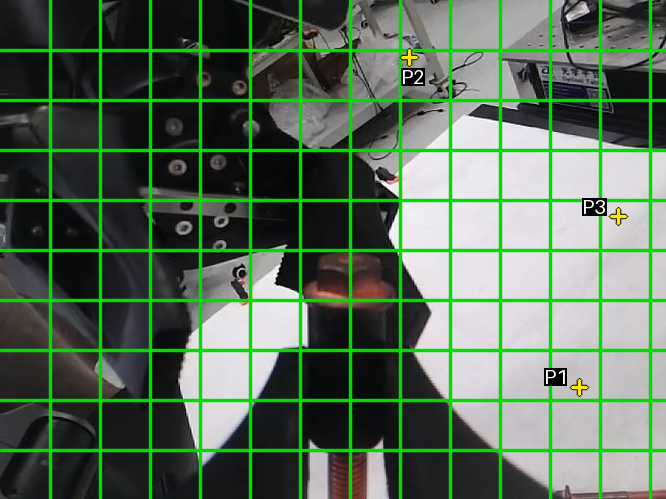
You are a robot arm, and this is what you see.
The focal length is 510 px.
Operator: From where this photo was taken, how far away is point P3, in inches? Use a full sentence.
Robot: Point P3 has a depth from the camera of 20.8 inches.
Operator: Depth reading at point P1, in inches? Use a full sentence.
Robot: In camera coordinates, point P1 has a depth of 16.5 inches.
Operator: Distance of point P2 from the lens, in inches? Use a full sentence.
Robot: Measured from the camera, point P2 is 102.2 inches away.
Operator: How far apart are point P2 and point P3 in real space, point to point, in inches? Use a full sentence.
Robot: distance from point P2 to point P3 is roughly 88.0 inches
